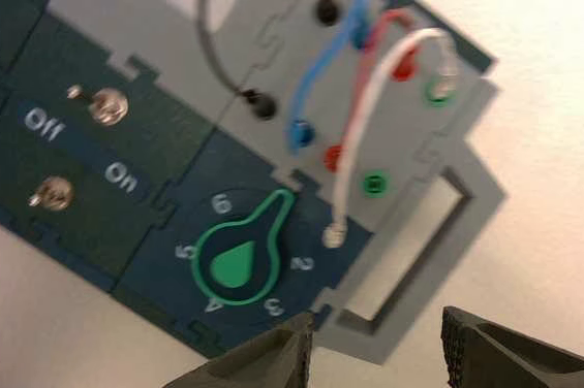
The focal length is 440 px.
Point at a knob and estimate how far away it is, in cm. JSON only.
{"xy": [240, 259], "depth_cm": 21.3}
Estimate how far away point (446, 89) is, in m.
0.221
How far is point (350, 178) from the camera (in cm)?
22.9
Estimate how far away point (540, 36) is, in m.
0.301
